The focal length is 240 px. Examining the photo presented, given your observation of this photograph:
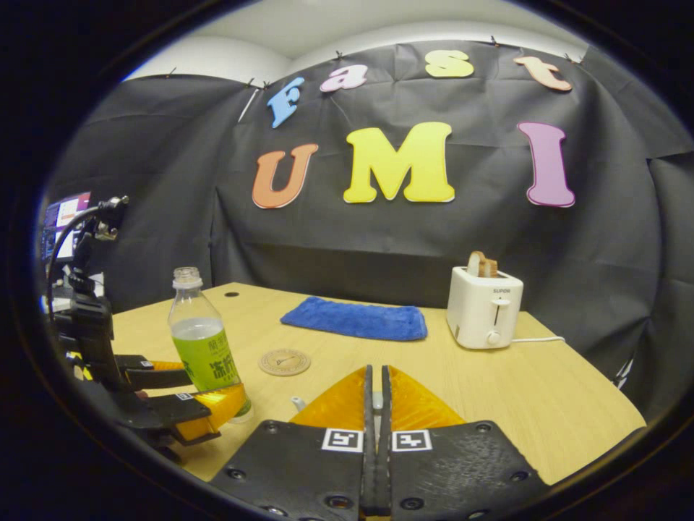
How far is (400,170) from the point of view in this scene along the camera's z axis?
0.66 meters

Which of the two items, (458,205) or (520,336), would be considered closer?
(520,336)

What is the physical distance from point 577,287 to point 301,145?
3.842 feet

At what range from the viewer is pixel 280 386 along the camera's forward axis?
0.29 meters

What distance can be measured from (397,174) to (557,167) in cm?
50.0

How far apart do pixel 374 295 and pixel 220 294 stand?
571 millimetres

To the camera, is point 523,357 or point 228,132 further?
point 228,132

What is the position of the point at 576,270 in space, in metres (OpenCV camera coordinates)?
(0.638, 0.025, 0.403)

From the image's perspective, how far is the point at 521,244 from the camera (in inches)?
19.62

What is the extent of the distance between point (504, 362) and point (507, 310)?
0.384 feet

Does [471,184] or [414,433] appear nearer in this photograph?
[414,433]

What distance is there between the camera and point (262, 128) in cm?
98.7

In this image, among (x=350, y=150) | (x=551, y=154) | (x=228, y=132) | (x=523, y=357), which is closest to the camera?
(x=523, y=357)

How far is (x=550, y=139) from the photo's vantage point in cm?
36.6

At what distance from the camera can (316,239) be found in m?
0.80

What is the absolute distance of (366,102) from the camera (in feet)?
2.35

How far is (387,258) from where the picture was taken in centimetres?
68.9

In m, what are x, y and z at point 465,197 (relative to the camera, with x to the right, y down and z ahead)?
(0.327, -0.205, 0.567)

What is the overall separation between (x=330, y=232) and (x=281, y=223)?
0.24m

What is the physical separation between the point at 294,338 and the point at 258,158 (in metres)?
0.97

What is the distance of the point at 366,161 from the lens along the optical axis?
718 mm

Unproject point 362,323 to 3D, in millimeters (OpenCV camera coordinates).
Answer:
(34, 168, 521)

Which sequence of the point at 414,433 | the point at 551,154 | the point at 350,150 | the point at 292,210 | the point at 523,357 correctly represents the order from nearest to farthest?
1. the point at 414,433
2. the point at 523,357
3. the point at 551,154
4. the point at 350,150
5. the point at 292,210
